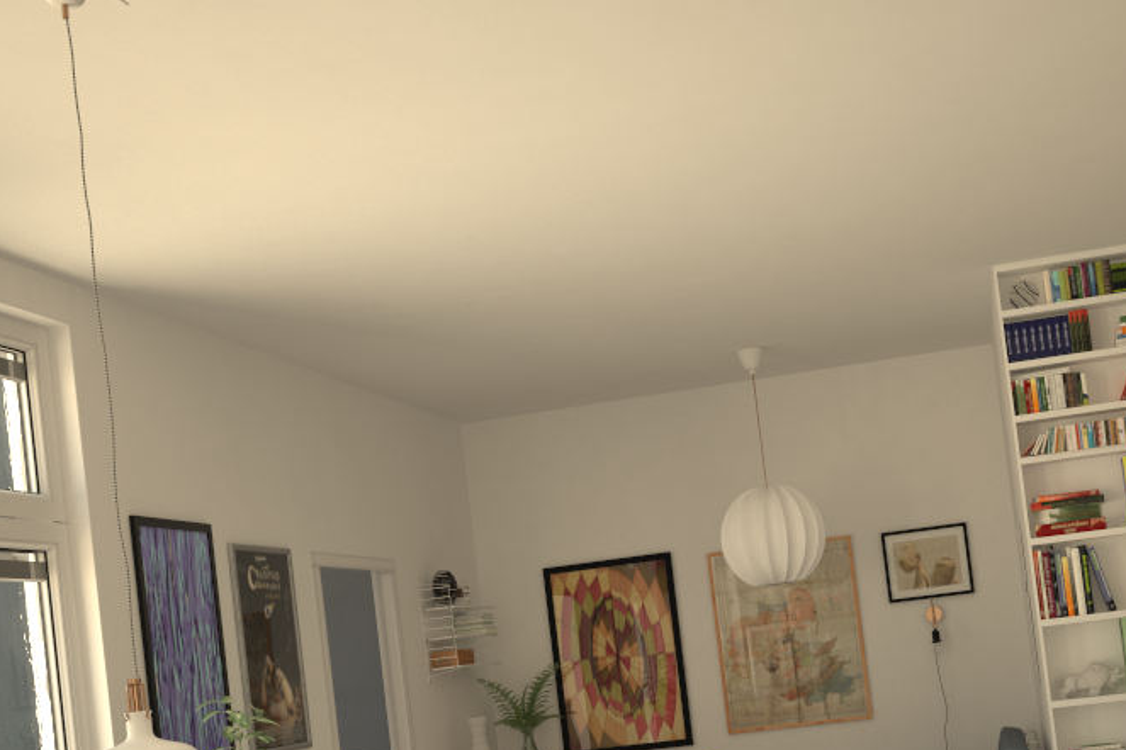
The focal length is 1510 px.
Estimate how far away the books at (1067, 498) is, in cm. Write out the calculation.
Endpoints: (1030, 504), (1101, 494)
Physical size ≈ 31.6 cm
Size in the image = √((1101 - 1030)² + (504 - 494)²) = 72 px
Distance = focal length × physical size / size in the image = 1510 × 31.6 / 72 = 662.7 cm
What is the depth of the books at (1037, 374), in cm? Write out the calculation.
Endpoints: (1010, 378), (1072, 369)
Physical size ≈ 28.1 cm
Size in the image = √((1072 - 1010)² + (378 - 369)²) = 63 px
Distance = focal length × physical size / size in the image = 1510 × 28.1 / 63 = 673.5 cm
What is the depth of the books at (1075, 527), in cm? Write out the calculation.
Endpoints: (1035, 532), (1106, 521)
Physical size ≈ 31.7 cm
Size in the image = √((1106 - 1035)² + (532 - 521)²) = 72 px
Distance = focal length × physical size / size in the image = 1510 × 31.7 / 72 = 664.8 cm
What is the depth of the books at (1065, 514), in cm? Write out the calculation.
Endpoints: (1037, 517), (1102, 509)
Physical size ≈ 28.5 cm
Size in the image = √((1102 - 1037)² + (517 - 509)²) = 65 px
Distance = focal length × physical size / size in the image = 1510 × 28.5 / 65 = 662.1 cm
